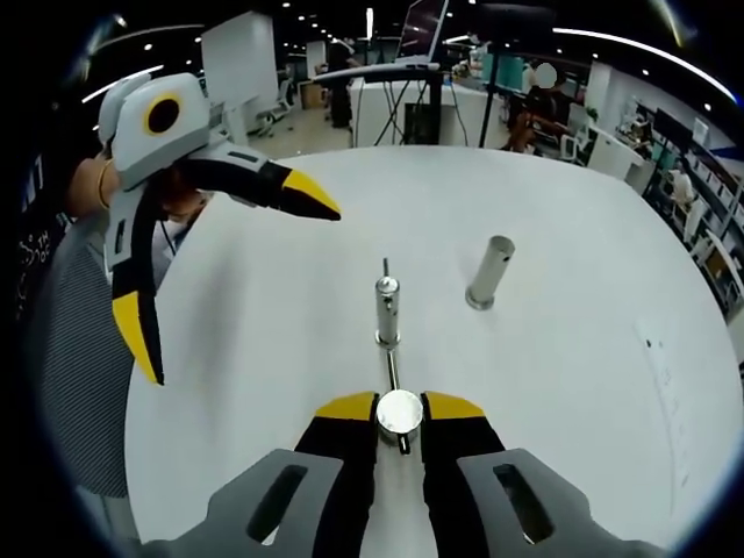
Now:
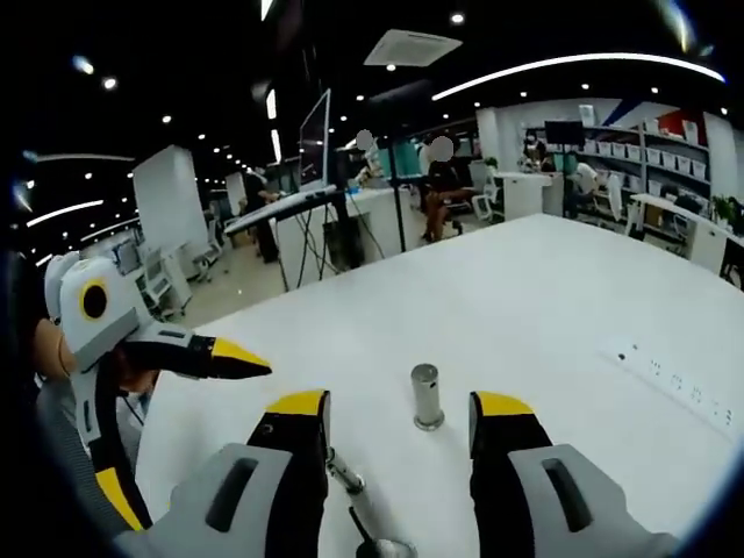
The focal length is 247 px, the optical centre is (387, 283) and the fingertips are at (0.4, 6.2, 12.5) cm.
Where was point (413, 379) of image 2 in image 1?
[490, 246]
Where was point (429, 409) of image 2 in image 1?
[486, 287]
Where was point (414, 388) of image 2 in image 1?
[484, 257]
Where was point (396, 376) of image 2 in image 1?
[459, 249]
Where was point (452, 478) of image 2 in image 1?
[490, 361]
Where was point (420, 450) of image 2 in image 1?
[464, 325]
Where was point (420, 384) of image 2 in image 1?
[495, 253]
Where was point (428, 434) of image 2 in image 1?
[475, 312]
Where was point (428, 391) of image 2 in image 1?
[497, 264]
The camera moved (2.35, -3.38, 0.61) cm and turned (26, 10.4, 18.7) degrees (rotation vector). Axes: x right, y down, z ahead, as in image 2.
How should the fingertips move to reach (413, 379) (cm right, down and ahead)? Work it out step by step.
In image 1: (490, 246)
Lens distortion: too large to triangulate
Estimated depth: about 16.1 cm
Right of the camera: about 1.8 cm
Down from the camera: about 6.7 cm
Offset = (right, down, depth) - fingertips = (1.8, 6.7, 16.1) - (0.4, 6.2, 12.5) = (1.4, 0.5, 3.6) cm
Between the fingers? no
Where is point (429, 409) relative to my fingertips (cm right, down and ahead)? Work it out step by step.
In image 1: (486, 287)
Lens distortion: too large to triangulate
Estimated depth: about 17.0 cm
Right of the camera: about 3.2 cm
Down from the camera: about 9.7 cm
Offset = (right, down, depth) - fingertips = (3.2, 9.7, 17.0) - (0.4, 6.2, 12.5) = (2.8, 3.5, 4.5) cm
Between the fingers? no
